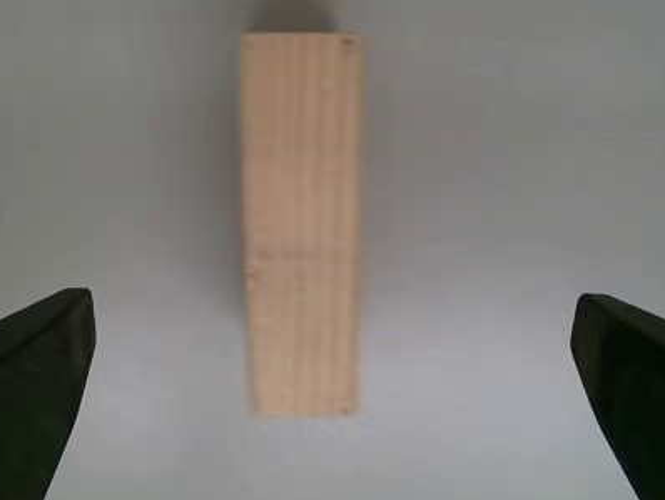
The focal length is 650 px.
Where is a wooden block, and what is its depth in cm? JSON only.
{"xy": [303, 79], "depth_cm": 19.2}
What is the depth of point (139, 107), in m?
0.252
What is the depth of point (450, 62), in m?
0.251
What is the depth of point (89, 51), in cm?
24.6
